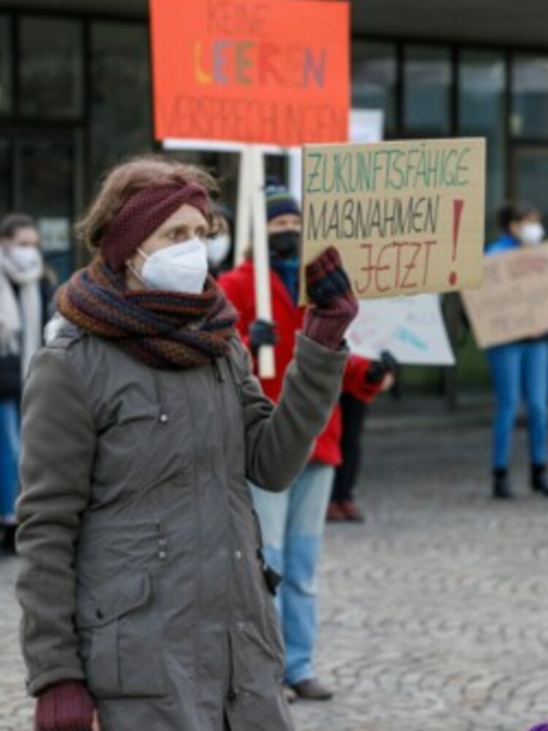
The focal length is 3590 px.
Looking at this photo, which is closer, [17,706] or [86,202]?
[17,706]

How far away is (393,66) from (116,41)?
3.72m

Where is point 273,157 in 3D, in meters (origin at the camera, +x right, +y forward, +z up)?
(0.00, 30.07, 1.74)

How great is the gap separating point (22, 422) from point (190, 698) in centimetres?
63

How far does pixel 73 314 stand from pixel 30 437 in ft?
0.85

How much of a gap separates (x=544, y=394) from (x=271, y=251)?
10.8 m

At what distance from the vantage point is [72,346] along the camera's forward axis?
22.2 feet

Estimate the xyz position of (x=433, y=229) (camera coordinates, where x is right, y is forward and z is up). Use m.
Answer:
(0.36, 7.99, 0.30)

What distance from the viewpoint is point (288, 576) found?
493 inches

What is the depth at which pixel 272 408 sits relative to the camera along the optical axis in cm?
722

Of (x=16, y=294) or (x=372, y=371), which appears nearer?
(x=372, y=371)

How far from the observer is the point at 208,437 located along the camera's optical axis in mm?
6831

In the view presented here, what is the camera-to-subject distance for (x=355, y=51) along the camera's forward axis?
3192cm

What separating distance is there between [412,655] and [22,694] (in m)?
1.96

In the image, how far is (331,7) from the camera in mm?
13881

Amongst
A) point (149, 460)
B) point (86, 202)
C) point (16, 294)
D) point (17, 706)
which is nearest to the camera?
point (149, 460)

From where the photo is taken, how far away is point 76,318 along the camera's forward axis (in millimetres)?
6796

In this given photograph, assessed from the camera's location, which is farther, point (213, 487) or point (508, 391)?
point (508, 391)

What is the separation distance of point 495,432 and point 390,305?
7.16 m

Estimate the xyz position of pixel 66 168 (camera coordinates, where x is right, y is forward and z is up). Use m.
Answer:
(-1.68, 29.07, 1.59)

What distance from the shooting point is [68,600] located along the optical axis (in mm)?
6593

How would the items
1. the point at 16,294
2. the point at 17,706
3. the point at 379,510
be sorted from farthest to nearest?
the point at 379,510 → the point at 16,294 → the point at 17,706

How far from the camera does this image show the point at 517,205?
23678 mm
